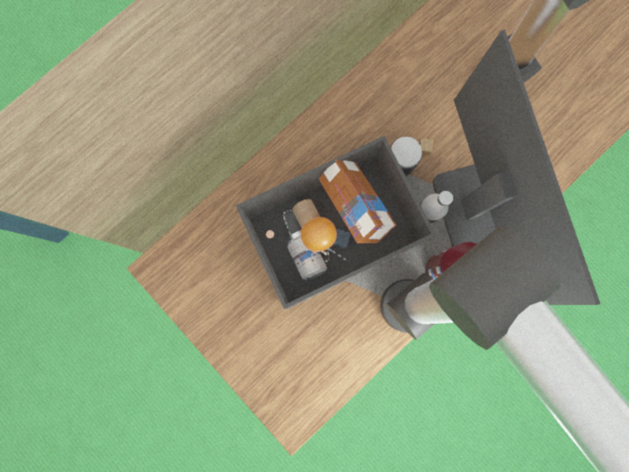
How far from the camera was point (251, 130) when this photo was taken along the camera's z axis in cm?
153.5

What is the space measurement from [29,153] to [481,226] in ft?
3.360

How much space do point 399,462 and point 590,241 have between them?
4.107 feet

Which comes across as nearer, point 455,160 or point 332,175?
point 332,175

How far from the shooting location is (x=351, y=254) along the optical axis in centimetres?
130.3

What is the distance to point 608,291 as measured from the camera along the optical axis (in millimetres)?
2181

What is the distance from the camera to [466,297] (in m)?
0.562

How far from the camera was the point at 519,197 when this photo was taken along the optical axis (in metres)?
1.039

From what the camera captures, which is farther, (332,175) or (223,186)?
(223,186)

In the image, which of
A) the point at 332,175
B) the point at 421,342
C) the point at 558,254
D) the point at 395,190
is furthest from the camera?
the point at 421,342

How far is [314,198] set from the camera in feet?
4.341

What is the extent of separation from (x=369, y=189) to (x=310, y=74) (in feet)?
1.764

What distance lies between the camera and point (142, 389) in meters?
2.125

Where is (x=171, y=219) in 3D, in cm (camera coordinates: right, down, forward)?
(-45.9, -5.4, 162.0)

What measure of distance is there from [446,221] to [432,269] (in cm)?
15.7

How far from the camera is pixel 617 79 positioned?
4.500 feet

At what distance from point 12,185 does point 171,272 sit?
48.2 cm

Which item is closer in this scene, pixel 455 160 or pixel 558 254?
pixel 558 254

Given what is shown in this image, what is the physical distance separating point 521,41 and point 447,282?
2.449 ft

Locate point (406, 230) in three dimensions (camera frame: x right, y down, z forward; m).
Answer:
(0.239, -0.015, 1.312)

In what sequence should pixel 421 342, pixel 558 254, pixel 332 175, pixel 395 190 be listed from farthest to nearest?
pixel 421 342, pixel 395 190, pixel 332 175, pixel 558 254

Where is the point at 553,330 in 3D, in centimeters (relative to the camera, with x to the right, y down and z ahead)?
(27.0, 10.6, 57.3)

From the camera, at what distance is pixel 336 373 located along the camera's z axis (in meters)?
1.268
